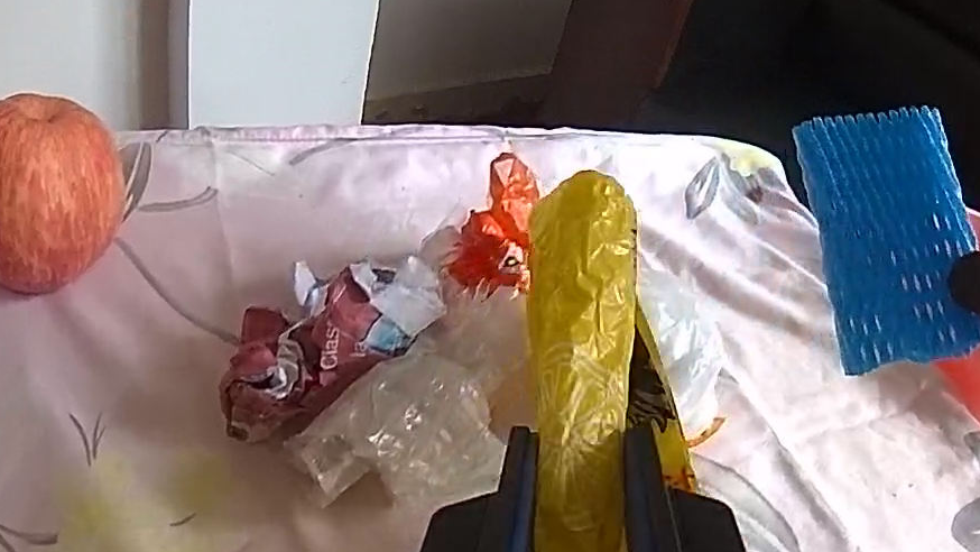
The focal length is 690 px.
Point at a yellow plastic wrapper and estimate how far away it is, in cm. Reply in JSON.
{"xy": [585, 228], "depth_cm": 13.4}
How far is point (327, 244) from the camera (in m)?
0.304
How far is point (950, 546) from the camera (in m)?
0.262
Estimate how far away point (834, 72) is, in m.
1.150
